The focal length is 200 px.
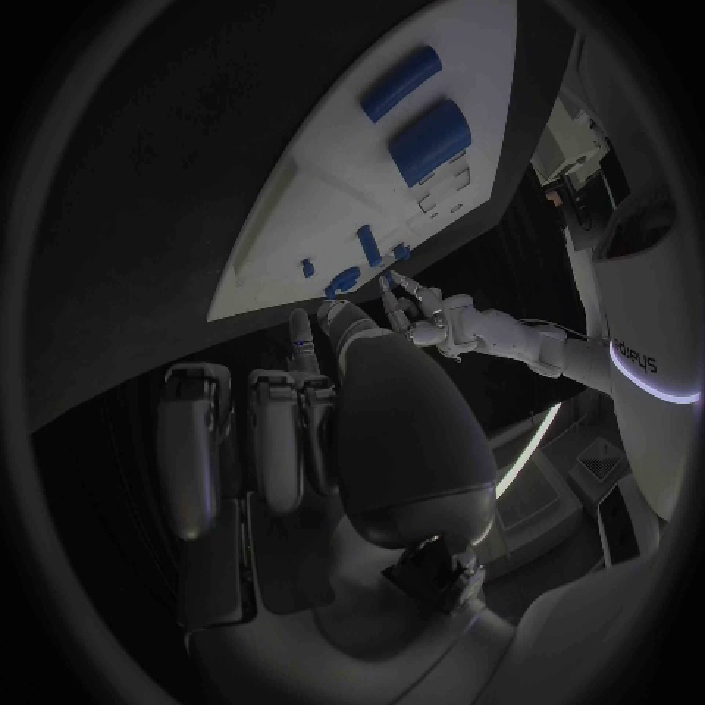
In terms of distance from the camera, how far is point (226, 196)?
0.347ft

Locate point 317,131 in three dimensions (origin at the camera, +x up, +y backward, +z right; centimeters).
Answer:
(10.6, -9.0, -1.8)

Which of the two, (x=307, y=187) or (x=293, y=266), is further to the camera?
(x=293, y=266)

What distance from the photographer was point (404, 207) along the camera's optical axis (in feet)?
0.744

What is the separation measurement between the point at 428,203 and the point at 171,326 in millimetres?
332

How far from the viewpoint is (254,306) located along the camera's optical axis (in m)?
0.278

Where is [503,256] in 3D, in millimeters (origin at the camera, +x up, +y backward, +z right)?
(550, -1098, 1115)

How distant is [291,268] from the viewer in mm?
208

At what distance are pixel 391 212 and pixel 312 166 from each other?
14.4 cm

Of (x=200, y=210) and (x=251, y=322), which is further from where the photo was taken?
(x=251, y=322)

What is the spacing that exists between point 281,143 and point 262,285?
16.2 centimetres

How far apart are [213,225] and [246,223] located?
26 mm

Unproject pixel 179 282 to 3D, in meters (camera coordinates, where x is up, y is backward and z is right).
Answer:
(0.053, -0.143, -0.159)

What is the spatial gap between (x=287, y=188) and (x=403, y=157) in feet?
0.277

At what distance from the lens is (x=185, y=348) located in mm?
256

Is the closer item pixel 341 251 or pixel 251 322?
pixel 341 251

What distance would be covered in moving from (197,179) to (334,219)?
117mm

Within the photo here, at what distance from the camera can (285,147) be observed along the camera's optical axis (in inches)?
3.91

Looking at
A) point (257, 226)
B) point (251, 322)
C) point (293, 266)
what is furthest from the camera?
point (251, 322)

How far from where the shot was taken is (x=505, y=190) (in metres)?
0.294

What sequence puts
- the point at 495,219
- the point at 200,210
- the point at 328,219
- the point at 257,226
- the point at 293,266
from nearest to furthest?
the point at 200,210
the point at 257,226
the point at 328,219
the point at 293,266
the point at 495,219

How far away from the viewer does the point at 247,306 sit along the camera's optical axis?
263 millimetres

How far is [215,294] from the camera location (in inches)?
7.70
